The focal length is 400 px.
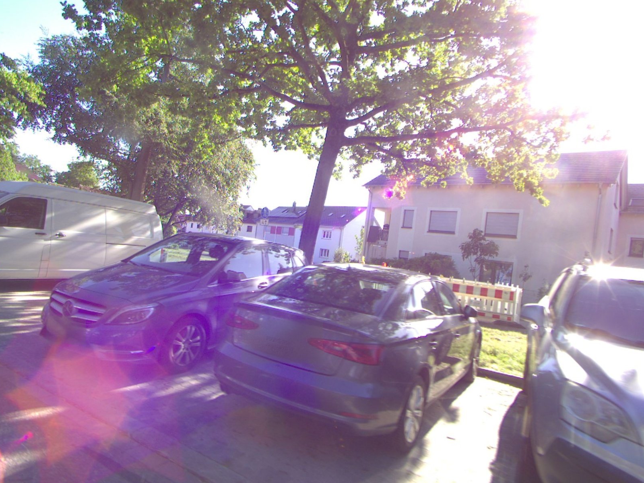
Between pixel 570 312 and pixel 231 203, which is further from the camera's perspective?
pixel 231 203

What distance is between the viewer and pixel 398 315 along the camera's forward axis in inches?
128

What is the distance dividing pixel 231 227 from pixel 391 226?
11763 mm

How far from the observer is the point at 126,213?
9286mm

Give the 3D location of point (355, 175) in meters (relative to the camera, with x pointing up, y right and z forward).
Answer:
(2.57, 1.34, 16.27)

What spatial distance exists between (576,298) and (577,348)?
0.88 meters

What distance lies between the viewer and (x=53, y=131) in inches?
879

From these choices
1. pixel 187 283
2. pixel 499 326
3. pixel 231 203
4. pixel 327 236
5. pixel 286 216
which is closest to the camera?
pixel 187 283

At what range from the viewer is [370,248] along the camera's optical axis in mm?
30679

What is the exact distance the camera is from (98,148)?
20.4 meters

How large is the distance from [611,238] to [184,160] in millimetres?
27718

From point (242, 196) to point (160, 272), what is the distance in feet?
80.1

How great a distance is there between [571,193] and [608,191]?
5.69ft

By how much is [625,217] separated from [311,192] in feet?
94.8

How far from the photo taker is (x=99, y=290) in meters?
4.04

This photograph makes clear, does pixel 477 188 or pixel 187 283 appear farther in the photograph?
pixel 477 188

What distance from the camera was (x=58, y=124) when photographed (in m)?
22.1

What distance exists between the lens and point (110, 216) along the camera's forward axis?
29.1ft

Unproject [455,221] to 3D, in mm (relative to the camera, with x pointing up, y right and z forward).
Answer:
(1281, 8806, 26820)

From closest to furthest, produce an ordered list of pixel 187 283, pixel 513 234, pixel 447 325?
pixel 447 325 → pixel 187 283 → pixel 513 234

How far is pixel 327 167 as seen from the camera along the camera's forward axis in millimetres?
9829

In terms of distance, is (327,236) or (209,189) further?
(327,236)

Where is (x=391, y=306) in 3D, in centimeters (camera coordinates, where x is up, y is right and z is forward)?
(-51, 57, 325)
